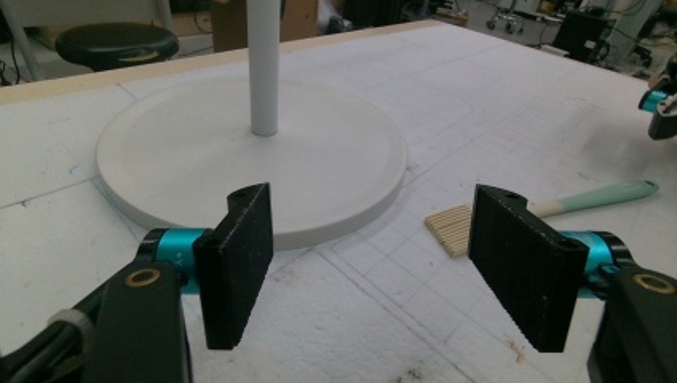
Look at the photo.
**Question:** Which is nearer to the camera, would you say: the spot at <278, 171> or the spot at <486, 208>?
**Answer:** spot at <486, 208>

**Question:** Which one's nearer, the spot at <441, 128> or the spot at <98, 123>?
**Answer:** spot at <98, 123>

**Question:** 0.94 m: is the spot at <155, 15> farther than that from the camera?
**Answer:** yes

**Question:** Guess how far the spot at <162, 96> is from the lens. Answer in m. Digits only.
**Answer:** 0.272

